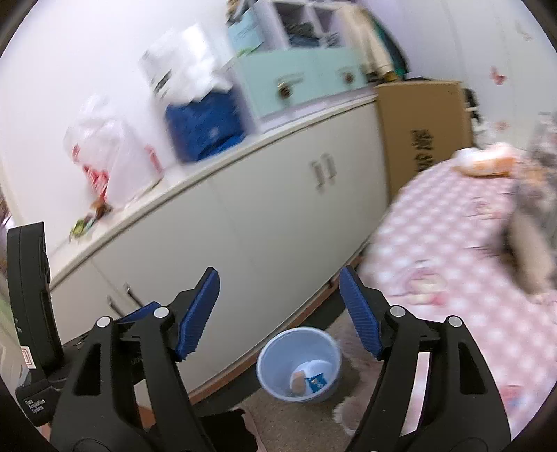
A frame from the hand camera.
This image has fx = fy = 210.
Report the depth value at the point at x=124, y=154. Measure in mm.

480 mm

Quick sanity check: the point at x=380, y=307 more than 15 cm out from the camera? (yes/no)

no

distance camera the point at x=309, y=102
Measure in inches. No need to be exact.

30 in

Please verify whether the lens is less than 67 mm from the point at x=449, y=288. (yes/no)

no

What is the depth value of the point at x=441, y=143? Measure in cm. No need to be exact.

72 cm

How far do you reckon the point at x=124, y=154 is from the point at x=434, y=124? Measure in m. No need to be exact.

1.17 m

